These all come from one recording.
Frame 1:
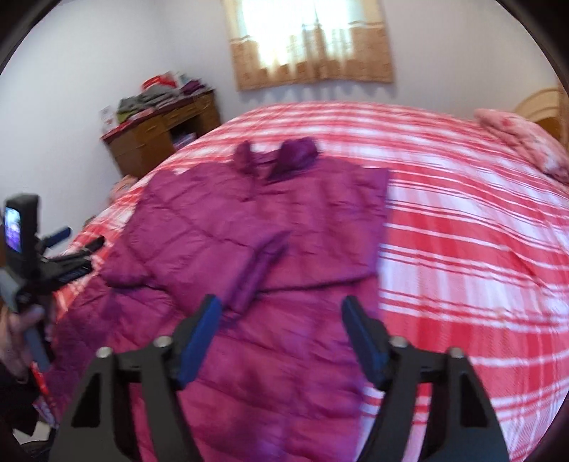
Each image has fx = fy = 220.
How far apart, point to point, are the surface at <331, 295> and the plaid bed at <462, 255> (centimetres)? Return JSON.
{"answer_cm": 17.9}
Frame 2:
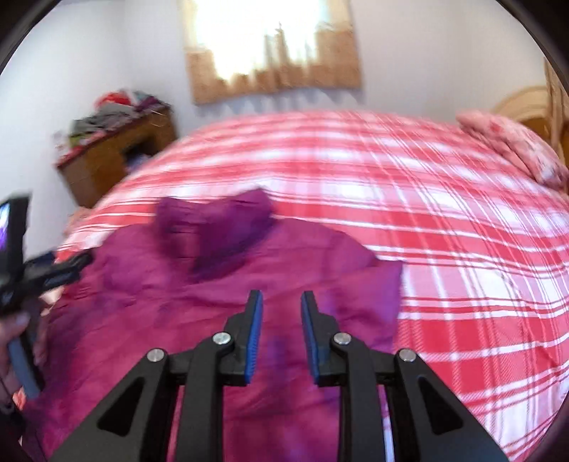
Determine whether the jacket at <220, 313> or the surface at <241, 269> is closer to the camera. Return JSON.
{"answer": "jacket at <220, 313>"}
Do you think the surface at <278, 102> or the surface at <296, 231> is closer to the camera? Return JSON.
{"answer": "surface at <296, 231>"}
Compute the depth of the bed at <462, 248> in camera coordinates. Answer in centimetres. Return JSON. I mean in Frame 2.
{"answer_cm": 20.5}
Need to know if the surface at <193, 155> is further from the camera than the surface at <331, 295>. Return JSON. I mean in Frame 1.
{"answer": true}
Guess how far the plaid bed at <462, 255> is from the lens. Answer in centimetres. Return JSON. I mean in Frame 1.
{"answer_cm": 19.2}
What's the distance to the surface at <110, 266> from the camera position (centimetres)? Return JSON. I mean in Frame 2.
{"answer_cm": 22.3}
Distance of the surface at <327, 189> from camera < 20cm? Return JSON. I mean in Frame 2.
{"answer": false}
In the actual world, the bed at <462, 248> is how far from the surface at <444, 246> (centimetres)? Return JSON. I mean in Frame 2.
{"answer_cm": 2.9}
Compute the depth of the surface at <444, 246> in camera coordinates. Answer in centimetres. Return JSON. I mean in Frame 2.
{"answer_cm": 21.5}
